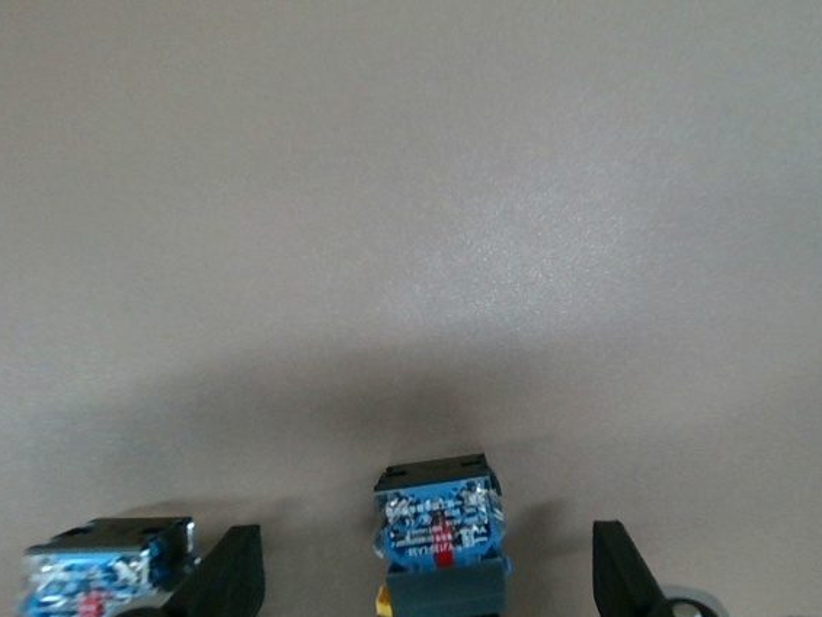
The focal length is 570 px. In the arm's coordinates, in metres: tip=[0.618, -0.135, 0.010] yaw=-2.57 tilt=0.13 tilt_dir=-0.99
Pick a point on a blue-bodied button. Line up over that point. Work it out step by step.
Blue-bodied button: at (441, 539)
Where the gripper would land: (427, 533)
Offset right in the picture: about 0.004 m
Offset up in the picture: about 0.000 m
Picture right, in the arm's axes = (cos(yaw), sin(yaw)) = (cos(-2.57), sin(-2.57)) = (-0.841, -0.541)
Picture up, in the arm's axes = (-sin(yaw), cos(yaw)) = (0.541, -0.841)
Move = offset right * picture right + offset up * picture up = 0.004 * (-0.841, -0.541) + 0.000 * (0.541, -0.841) = (-0.003, -0.002) m
Target = tip + move = (0.618, -0.135) + (-0.003, -0.002) = (0.615, -0.137) m
Length of the move = sqrt((-0.003)^2 + (-0.002)^2) = 0.004 m
Lined up to begin with (within 0.02 m)? 0.004 < 0.02, so yes
